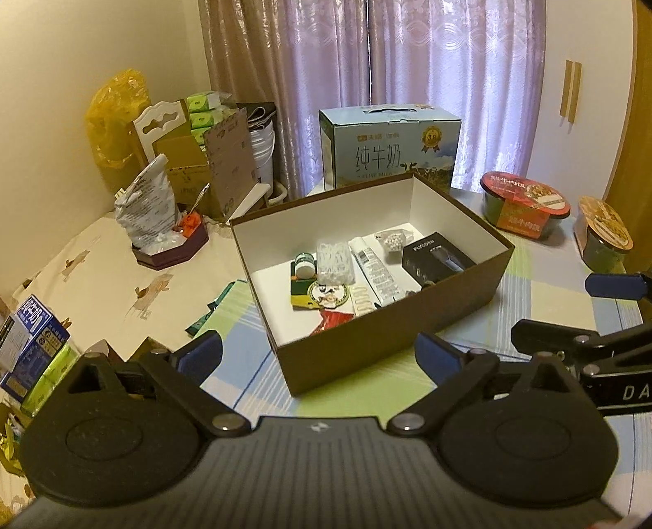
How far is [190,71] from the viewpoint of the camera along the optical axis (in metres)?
1.50

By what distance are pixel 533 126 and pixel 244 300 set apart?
1.46 meters

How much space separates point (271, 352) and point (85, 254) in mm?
1193

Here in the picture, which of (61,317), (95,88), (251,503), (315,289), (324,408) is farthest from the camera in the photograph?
(95,88)

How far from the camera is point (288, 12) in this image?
1.16 m

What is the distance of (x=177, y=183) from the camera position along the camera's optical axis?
1103mm

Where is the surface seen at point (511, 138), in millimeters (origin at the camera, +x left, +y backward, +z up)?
(-901, -1198, 608)

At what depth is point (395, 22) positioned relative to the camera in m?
1.06

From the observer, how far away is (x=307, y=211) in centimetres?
49.2

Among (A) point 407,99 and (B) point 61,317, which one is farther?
(A) point 407,99

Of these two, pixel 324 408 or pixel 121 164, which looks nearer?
pixel 324 408

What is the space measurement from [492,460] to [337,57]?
1.63 meters

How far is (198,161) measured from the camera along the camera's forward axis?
1.04 m

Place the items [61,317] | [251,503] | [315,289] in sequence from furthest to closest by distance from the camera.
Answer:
[61,317], [315,289], [251,503]

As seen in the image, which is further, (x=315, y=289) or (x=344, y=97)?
(x=344, y=97)

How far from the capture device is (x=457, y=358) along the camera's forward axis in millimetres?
102

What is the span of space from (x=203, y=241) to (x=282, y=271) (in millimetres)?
648

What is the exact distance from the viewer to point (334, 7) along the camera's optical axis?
42.83 inches

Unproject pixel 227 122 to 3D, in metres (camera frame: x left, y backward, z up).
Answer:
(0.407, -1.128, 0.588)

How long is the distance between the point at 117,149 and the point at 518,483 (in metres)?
1.55

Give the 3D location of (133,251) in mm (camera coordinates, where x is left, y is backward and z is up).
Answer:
(696, -953, 45)

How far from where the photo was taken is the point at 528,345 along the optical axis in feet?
0.43

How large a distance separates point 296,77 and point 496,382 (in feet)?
5.51
